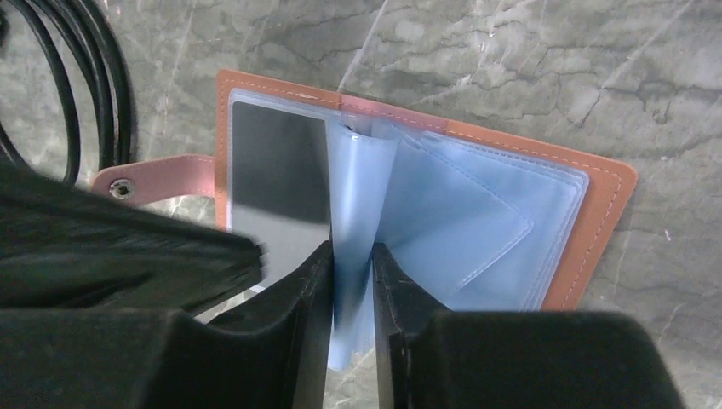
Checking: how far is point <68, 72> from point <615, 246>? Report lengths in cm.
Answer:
They're about 27.1 centimeters apart.
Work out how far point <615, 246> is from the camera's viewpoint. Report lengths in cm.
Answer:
It's about 12.2 centimeters away.
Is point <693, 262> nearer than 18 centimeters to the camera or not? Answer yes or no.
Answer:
Yes.
